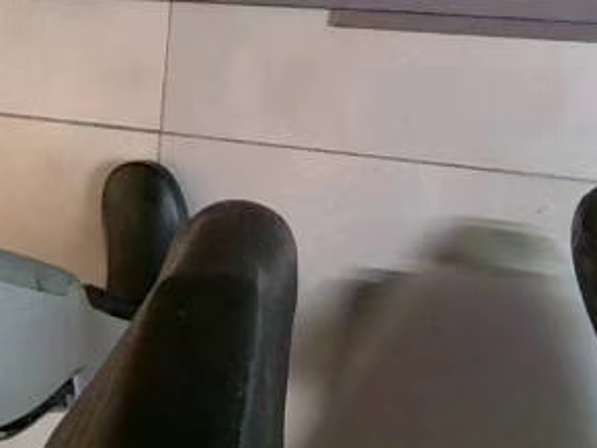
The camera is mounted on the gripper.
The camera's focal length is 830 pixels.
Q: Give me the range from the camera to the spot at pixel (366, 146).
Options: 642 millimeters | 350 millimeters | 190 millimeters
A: 642 millimeters
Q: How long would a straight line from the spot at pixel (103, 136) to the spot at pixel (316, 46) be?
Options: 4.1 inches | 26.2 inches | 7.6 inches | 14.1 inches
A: 7.6 inches
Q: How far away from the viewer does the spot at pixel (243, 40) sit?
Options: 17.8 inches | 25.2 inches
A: 25.2 inches
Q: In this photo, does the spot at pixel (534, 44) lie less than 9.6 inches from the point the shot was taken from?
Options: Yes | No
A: No
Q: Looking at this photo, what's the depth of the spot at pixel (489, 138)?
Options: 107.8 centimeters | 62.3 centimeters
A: 62.3 centimeters
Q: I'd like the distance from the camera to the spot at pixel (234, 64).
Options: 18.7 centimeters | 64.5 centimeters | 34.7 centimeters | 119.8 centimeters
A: 64.5 centimeters
